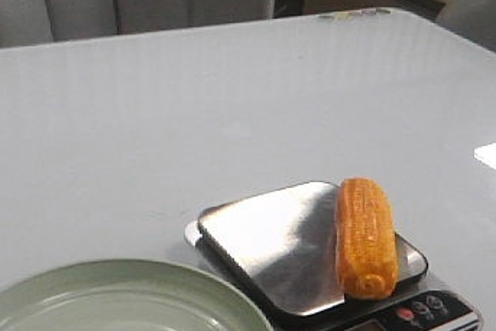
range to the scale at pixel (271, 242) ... 525 mm
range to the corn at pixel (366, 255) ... 463 mm
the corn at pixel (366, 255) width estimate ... 39 mm
